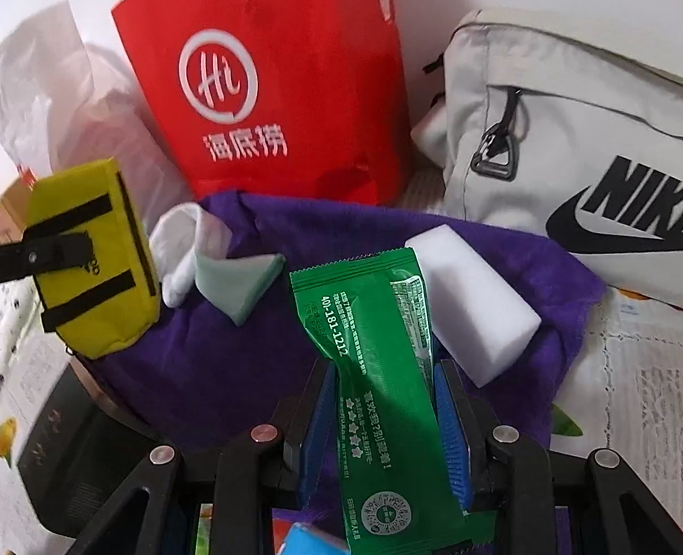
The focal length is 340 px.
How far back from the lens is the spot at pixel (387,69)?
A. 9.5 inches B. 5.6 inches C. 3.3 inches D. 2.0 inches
A
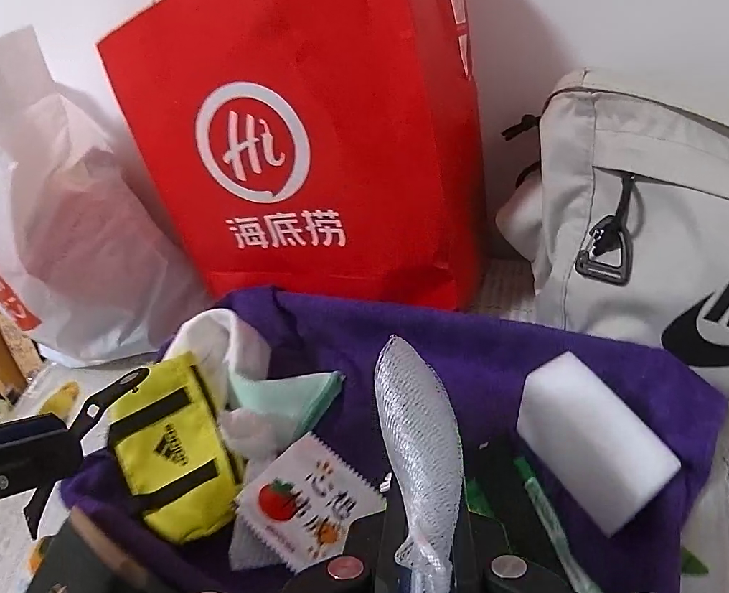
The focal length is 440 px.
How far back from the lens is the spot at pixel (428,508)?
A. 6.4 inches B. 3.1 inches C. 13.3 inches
B
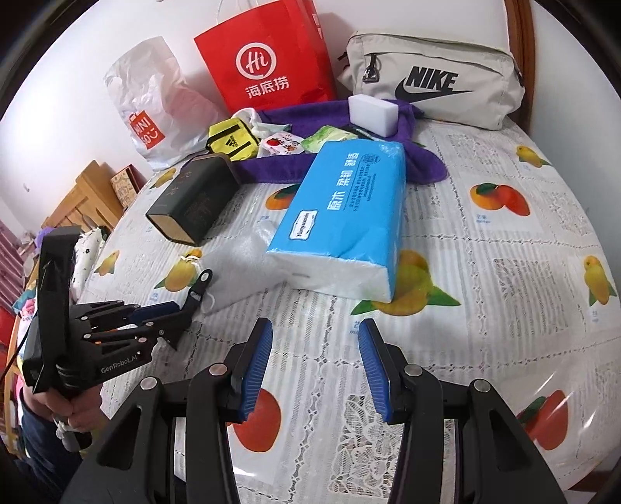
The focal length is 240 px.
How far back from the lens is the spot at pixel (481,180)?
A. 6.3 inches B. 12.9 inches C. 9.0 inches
C
